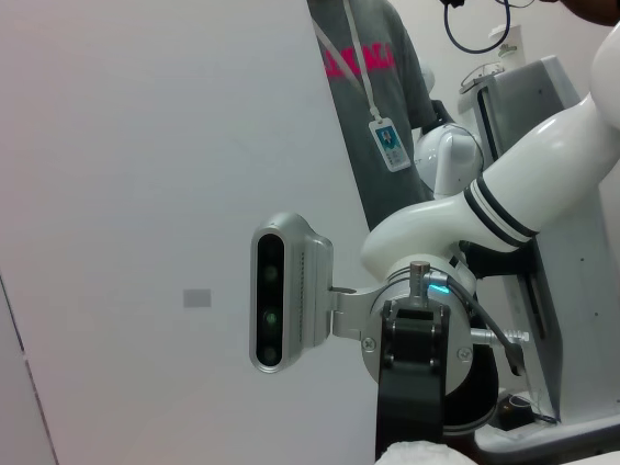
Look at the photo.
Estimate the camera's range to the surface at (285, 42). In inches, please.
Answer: 28.5
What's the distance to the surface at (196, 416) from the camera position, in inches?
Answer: 28.7
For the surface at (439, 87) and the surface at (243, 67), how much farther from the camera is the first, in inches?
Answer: 62.0
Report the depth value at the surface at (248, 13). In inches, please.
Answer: 28.4
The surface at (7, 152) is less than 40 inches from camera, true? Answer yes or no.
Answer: yes
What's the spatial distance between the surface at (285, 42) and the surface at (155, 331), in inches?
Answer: 13.6
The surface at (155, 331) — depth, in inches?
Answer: 28.5
